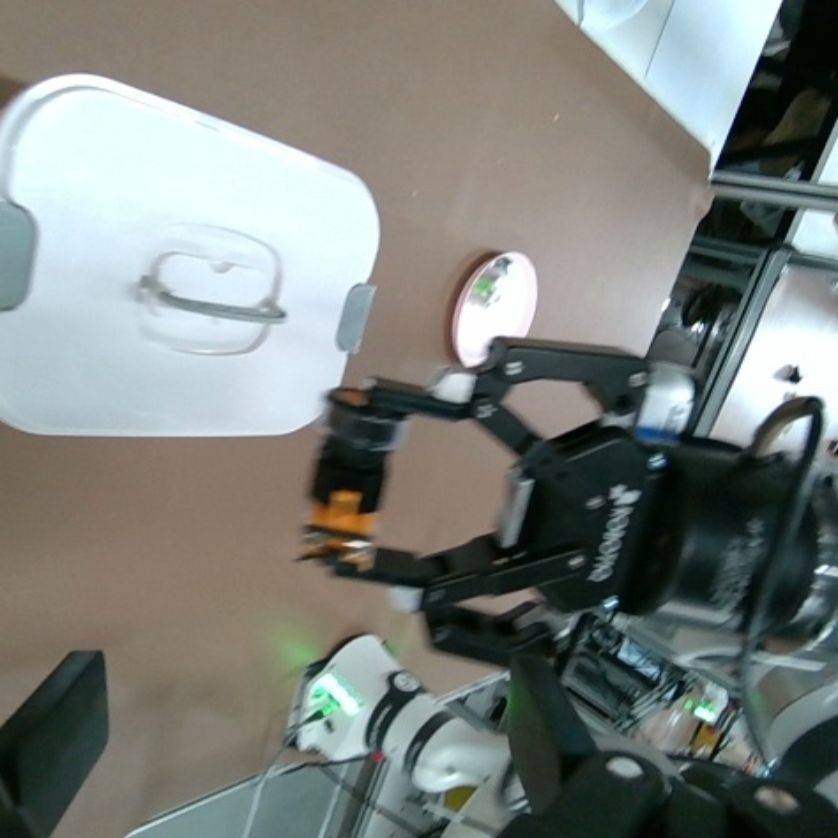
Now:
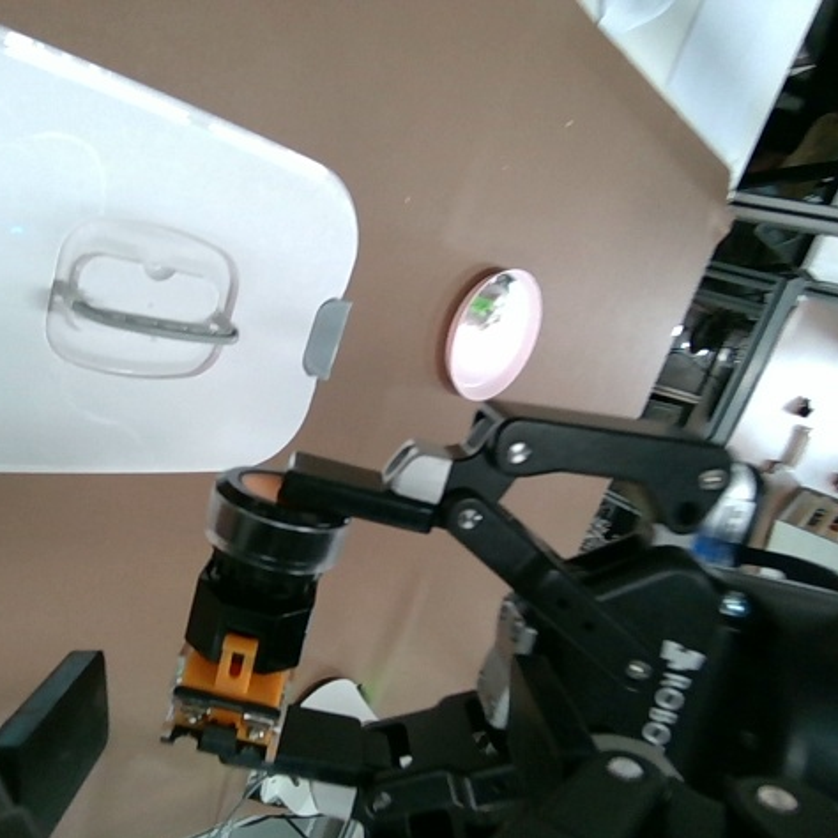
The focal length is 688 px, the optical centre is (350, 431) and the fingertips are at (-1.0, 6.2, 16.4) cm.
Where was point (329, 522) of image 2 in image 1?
[395, 417]
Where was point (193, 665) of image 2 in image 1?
[317, 512]
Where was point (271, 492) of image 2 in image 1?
[362, 405]
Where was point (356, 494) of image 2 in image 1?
[411, 399]
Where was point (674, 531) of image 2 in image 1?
[616, 415]
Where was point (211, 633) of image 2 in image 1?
[326, 490]
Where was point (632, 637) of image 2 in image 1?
[590, 483]
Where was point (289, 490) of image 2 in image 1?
[374, 403]
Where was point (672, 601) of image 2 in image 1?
[616, 461]
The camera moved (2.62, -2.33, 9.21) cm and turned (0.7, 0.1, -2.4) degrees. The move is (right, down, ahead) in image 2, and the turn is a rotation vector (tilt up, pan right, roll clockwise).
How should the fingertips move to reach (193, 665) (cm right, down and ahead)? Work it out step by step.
Same point in image 1: (317, 512)
Lens distortion: small
Corrected for the turn = (317, 512) rotated by (-0.7, -0.1, 2.4) degrees = (312, 519)
Parallax in y = 519 - 665 = -146 px
Pixels from centre = 519 - 431 = 88 px
Depth = (focal length * move down - pixels from centre * move ahead) / parallax = (688 * (-2.33) - 88 * 9.21) / (-146) = (-1603.04 - 810.48) / (-146) = -2413.52 / (-146) = 16.5 cm
Right of the camera = (x - centre x) * depth / focal length = (193 - 350) * 16.5 / 688 = -3.8 cm
Down from the camera = (y - centre y) * depth / focal length = (665 - 431) * 16.5 / 688 = 5.6 cm
From the fingertips = (right, down, depth) - fingertips = (-3.8, 5.6, 16.5) - (-1.0, 6.2, 16.4) = (-2.8, -0.6, 0.1) cm
Between the fingers? maybe
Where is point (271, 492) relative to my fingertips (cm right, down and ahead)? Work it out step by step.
Same point in image 1: (362, 405)
Lens distortion: small
Corrected for the turn = (362, 405) rotated by (-0.7, -0.1, 2.4) degrees = (362, 414)
Parallax in x = 362 - 271 = 91 px
Pixels from centre = 362 - 350 = 12 px
Depth = (focal length * move right - pixels from centre * move ahead) / parallax = (688 * 2.62 - 12 * 9.21) / 91 = (1802.56 - 110.52) / 91 = 1692.04 / 91 = 18.6 cm
Right of the camera = (x - centre x) * depth / focal length = (271 - 350) * 18.6 / 688 = -2.1 cm
Down from the camera = (y - centre y) * depth / focal length = (492 - 431) * 18.6 / 688 = 1.6 cm
From the fingertips = (right, down, depth) - fingertips = (-2.1, 1.6, 18.6) - (-1.0, 6.2, 16.4) = (-1.1, -4.6, 2.2) cm
Between the fingers? no
